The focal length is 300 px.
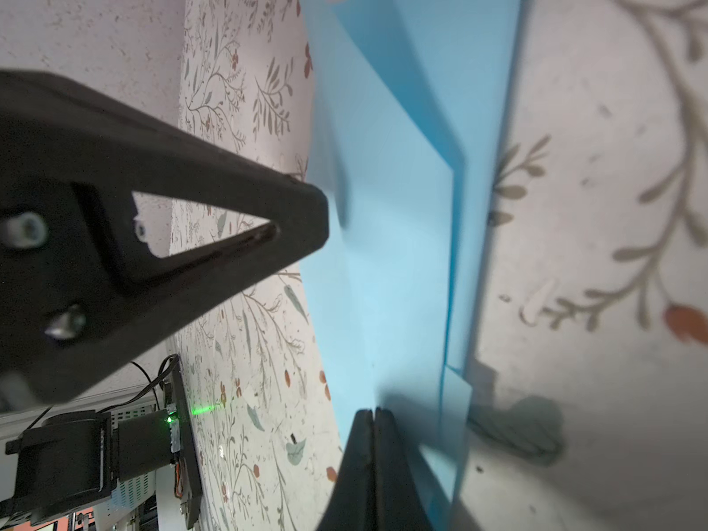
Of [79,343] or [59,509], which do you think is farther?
[59,509]

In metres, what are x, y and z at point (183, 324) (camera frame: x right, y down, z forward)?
(-0.045, 0.014, 0.083)

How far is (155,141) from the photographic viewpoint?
0.066m

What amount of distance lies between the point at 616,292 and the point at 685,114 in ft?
0.093

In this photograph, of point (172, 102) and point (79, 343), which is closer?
point (79, 343)

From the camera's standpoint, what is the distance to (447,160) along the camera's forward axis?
0.074 metres

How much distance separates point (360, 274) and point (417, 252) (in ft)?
0.088

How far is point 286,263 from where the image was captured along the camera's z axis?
0.089 m

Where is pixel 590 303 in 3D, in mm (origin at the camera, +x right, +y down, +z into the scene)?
(45, 7, 53)

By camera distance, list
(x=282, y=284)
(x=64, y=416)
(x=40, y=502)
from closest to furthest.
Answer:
(x=282, y=284), (x=40, y=502), (x=64, y=416)

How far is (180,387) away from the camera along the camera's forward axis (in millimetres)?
422

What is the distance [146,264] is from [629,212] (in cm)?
12.5

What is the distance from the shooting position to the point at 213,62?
0.277 m

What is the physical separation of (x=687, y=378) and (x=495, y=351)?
0.104 ft

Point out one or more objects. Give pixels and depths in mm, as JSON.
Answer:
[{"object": "paper", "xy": [395, 252], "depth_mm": 90}]

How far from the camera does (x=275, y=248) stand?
0.279ft

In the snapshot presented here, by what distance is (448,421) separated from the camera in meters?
0.078

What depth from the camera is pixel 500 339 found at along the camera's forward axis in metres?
0.067
